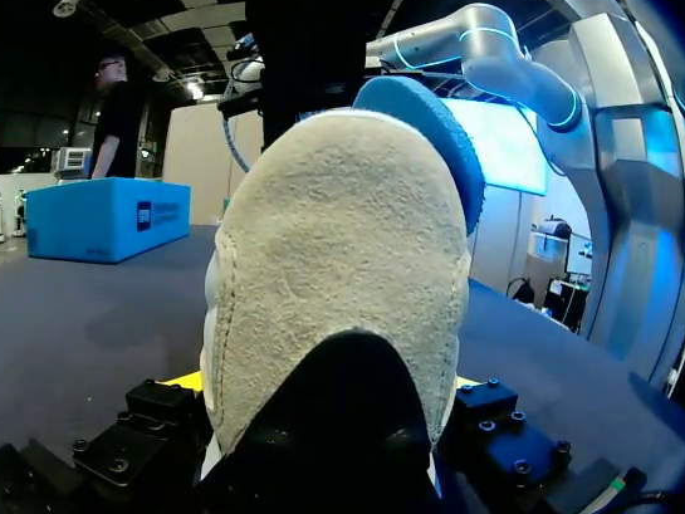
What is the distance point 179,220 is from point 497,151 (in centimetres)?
195.3

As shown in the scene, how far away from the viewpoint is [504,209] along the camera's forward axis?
2.220 metres

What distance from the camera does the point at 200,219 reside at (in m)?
2.273

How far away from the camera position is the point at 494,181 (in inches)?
63.72

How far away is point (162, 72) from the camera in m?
3.245

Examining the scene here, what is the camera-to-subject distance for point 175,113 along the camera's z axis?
208.4 cm

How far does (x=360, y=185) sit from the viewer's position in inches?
2.20

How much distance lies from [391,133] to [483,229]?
262.5 centimetres

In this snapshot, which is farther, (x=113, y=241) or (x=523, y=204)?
(x=523, y=204)

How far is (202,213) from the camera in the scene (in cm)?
226.1

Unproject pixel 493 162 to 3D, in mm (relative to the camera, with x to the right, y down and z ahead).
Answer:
(1090, -681, 1605)

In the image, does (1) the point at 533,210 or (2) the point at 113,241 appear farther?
(1) the point at 533,210

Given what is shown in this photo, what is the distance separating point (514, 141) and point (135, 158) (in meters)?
5.919

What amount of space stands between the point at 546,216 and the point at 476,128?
1.538 m

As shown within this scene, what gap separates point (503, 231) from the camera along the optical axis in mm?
2268

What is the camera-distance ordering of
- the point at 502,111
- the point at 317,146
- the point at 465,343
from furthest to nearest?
the point at 502,111
the point at 465,343
the point at 317,146

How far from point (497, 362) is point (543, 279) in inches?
112.94

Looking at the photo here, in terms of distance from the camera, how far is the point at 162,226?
485 millimetres

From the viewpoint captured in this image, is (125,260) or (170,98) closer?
(125,260)

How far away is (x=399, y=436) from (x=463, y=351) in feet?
0.610

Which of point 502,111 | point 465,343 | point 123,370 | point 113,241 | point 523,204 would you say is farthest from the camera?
point 523,204

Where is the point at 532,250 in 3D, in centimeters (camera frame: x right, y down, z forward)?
(214.9, -9.6, 244.6)

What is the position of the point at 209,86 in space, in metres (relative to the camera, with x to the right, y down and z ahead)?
(-2.535, -3.429, 3.961)
